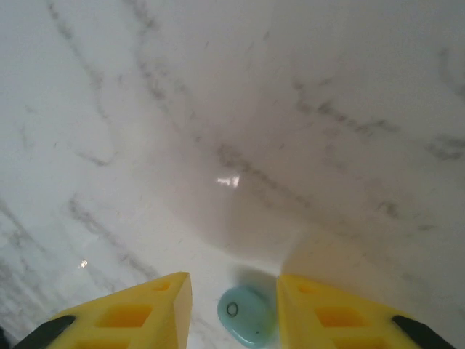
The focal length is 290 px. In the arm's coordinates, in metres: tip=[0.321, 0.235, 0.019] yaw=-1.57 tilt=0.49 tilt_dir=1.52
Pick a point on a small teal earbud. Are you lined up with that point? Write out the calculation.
Small teal earbud: pixel (245, 314)
Where the gripper would land: (236, 282)
Offset right in the image ≈ 0.006 m
Offset up in the image ≈ -0.005 m
Image right, in the arm's axes = (cos(yaw), sin(yaw)) = (cos(-1.57), sin(-1.57)) = (0.001, -1.000)
Image up, in the arm's axes = (-sin(yaw), cos(yaw)) = (1.000, 0.001)
Move = offset right · image right + offset up · image up = 0.006 · (0.001, -1.000) + (-0.005) · (1.000, 0.001) = (-0.005, -0.006) m
Target = tip + move = (0.321, 0.235) + (-0.005, -0.006) = (0.316, 0.229) m
Distance to move = √((-0.005)² + (-0.006)²) = 0.008 m
Lined up (within 0.02 m)? 0.008 < 0.02, so yes
